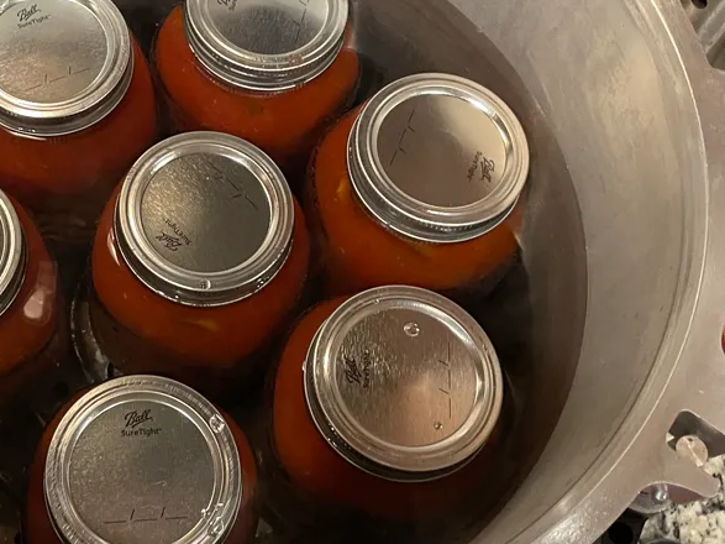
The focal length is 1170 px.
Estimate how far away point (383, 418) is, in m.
0.44
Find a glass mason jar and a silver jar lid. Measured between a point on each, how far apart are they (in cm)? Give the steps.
Glass mason jar: pixel (199, 265), depth ≈ 45.6 cm
Silver jar lid: pixel (142, 477), depth ≈ 42.9 cm
Gap across the image ≈ 8.0 cm
Depth gap = 45.6 - 42.9 = 2.7 cm
Total distance = sqrt(gap across the image^2 + depth gap^2) = sqrt(8.0^2 + 2.7^2) = 8.4 cm
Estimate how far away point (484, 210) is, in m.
0.47
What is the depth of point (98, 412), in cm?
44.0
